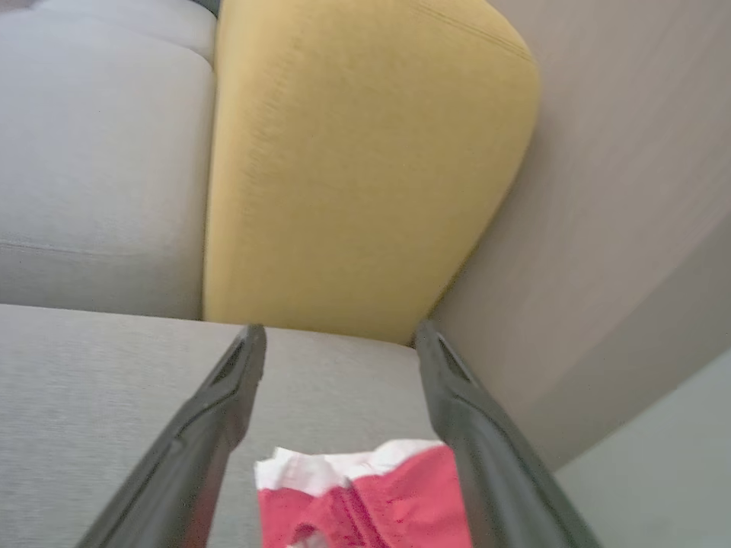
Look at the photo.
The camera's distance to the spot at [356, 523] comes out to 20.3 centimeters.
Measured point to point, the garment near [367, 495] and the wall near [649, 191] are 33.9 centimeters apart.
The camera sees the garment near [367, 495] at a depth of 21.0 centimeters.
